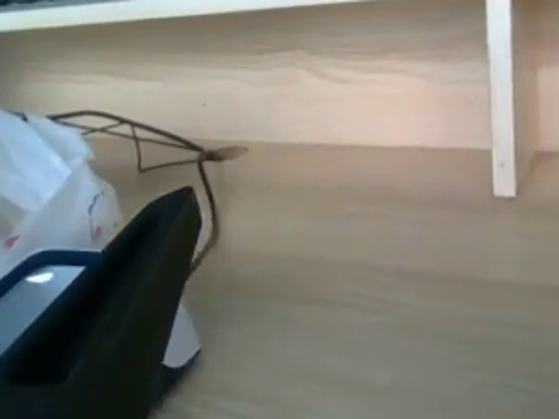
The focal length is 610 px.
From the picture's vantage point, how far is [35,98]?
93.4 centimetres

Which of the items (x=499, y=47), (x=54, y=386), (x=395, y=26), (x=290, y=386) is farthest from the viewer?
(x=395, y=26)

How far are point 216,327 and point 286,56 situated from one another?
1.167 feet

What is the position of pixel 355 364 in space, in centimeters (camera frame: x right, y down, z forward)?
(4.2, 8.6, 33.1)

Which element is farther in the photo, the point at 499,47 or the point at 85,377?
the point at 499,47

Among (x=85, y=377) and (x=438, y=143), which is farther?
(x=438, y=143)

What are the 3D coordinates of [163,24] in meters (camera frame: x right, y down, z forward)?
(-0.128, -0.211, 0.732)

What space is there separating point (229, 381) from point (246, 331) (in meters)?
0.046

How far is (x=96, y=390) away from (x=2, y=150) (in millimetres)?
548

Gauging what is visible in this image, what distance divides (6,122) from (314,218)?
0.931ft

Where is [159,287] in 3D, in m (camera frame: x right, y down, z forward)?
(-0.019, 0.013, 0.103)

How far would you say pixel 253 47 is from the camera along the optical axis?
67.6cm

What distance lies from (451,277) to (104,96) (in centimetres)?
60.6

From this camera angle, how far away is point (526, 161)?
495mm

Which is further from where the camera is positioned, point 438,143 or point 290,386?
point 438,143

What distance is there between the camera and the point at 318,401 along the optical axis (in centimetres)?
31.3

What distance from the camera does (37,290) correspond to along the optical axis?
1.141 feet

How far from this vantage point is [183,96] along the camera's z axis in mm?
769

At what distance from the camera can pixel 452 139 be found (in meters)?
0.584

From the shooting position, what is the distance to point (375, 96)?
61.5 cm

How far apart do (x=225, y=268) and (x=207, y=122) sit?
33.7 cm

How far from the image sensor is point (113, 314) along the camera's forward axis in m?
0.092

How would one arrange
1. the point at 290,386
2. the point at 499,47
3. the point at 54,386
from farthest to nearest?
the point at 499,47
the point at 290,386
the point at 54,386
